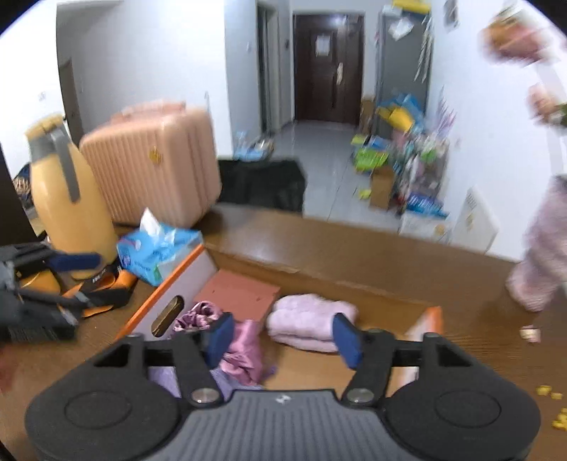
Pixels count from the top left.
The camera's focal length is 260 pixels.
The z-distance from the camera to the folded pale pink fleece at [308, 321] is 0.31 meters.
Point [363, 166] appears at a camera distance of 2.45 meters.
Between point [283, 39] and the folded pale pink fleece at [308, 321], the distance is 4.41 meters.
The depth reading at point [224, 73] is 2.09 meters.
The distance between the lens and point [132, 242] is 0.40 meters.
